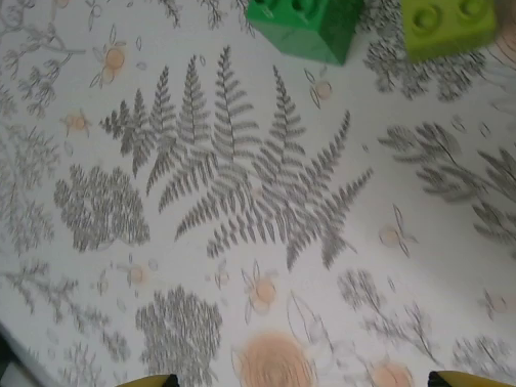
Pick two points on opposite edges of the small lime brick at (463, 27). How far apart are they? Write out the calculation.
Physical size ≈ 3.2 cm
Edges: (404, 27), (496, 27)
Size in the image = 496 − 404 = 92 px
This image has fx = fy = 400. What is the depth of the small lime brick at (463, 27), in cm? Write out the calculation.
Distance = focal length × physical size / size in the image = 400 × 3.2 / 92 = 13.9 cm
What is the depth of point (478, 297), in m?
0.167
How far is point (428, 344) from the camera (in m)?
0.176
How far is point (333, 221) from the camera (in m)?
0.186
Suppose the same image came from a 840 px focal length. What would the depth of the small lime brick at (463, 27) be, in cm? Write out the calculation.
Distance = focal length × physical size / size in the image = 840 × 3.2 / 92 = 29.2 cm
